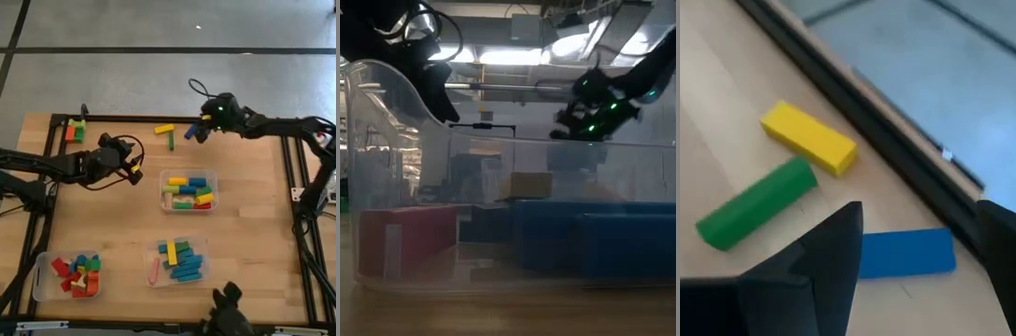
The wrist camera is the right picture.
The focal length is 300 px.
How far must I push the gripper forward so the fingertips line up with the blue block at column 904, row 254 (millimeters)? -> around 60 millimeters
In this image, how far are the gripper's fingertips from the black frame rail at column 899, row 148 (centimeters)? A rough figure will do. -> around 12 centimeters
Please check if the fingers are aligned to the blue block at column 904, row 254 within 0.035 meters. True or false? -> false
